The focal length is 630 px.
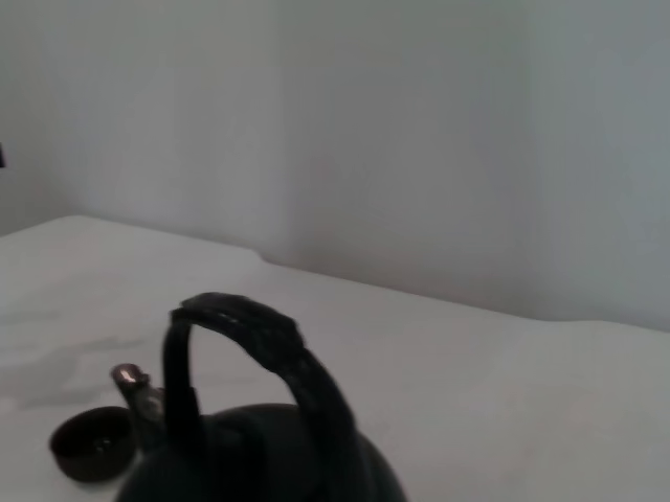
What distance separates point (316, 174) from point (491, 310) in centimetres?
23.6

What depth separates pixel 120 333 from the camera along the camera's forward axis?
604 mm

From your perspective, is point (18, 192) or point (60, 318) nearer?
point (60, 318)

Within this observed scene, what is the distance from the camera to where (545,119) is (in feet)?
1.707

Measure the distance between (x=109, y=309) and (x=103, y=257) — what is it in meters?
0.175

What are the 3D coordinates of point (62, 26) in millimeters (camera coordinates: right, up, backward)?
(-376, 304, -859)

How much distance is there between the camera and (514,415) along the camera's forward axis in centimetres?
43.3

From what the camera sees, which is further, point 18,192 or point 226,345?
point 18,192

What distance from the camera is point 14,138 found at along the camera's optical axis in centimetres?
103.9

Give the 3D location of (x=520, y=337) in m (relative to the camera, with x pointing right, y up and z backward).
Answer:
(0.150, -0.071, -0.535)

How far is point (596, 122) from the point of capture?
0.493 metres

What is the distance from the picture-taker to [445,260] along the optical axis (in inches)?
24.86

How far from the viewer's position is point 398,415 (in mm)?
443

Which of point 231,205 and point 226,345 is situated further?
point 231,205

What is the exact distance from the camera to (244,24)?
675 mm

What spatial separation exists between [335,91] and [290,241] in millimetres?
197

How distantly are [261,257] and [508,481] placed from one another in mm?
456

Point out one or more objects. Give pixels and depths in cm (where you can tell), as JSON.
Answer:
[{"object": "teapot", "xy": [263, 460]}, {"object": "pale wall", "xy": [419, 137], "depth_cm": 60.0}, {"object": "handle", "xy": [263, 339]}, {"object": "teacup", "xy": [92, 445], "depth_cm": 41.1}]
